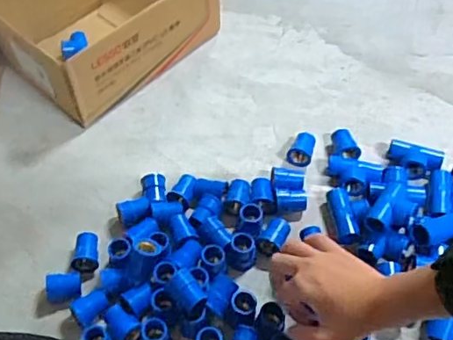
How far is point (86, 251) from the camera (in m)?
0.623
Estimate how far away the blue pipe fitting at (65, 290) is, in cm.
61.4
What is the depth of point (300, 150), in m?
0.698
